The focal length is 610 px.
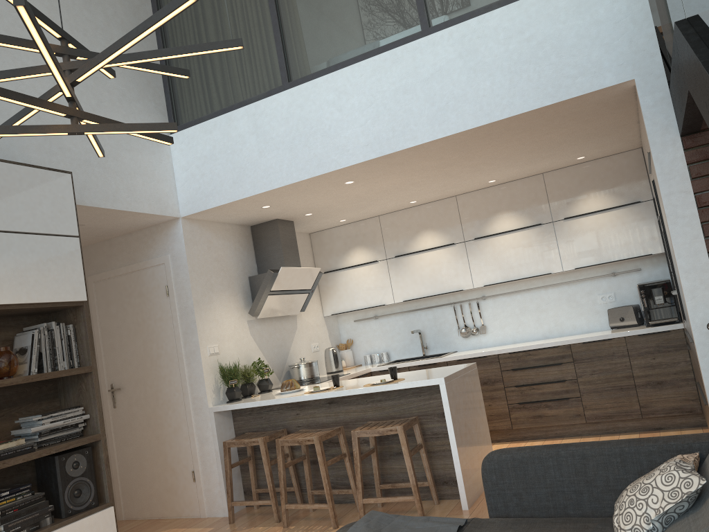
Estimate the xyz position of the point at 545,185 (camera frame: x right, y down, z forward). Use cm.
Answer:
(180, -75, 577)

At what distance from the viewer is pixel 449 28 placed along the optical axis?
4.04 meters

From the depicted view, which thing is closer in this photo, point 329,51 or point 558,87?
point 558,87

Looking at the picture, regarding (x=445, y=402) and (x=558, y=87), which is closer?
(x=558, y=87)

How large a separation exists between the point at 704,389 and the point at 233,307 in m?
3.62

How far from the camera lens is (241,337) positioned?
5428 millimetres

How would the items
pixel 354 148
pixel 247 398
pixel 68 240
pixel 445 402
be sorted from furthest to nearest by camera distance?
pixel 247 398 → pixel 354 148 → pixel 445 402 → pixel 68 240

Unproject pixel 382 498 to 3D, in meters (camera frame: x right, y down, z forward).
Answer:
(0.18, 1.51, 3.98)

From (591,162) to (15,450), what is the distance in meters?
4.97

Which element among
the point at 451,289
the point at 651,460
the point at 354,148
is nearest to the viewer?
the point at 651,460

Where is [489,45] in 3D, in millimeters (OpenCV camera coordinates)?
(860, -1408, 3921)

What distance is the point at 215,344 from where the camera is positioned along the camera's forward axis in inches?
201

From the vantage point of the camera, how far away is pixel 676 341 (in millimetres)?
5036

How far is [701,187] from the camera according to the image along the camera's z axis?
3386mm

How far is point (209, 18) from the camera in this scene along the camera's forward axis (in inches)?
196

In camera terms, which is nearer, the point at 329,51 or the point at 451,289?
the point at 329,51

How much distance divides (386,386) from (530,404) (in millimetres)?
1961

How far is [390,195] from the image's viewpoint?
5.61 meters

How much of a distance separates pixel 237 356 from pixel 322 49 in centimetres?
263

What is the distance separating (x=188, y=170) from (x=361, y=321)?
2.79m

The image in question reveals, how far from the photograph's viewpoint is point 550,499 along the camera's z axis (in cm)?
246

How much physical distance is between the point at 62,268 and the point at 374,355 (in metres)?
3.87

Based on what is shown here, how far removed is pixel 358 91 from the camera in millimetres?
4328
